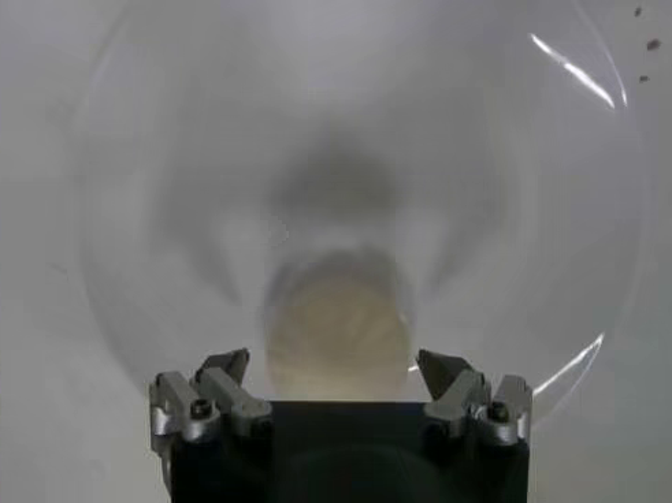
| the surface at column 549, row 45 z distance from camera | 265 millimetres |
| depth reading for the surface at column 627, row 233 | 287 millimetres |
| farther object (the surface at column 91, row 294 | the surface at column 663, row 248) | The surface at column 663, row 248 |
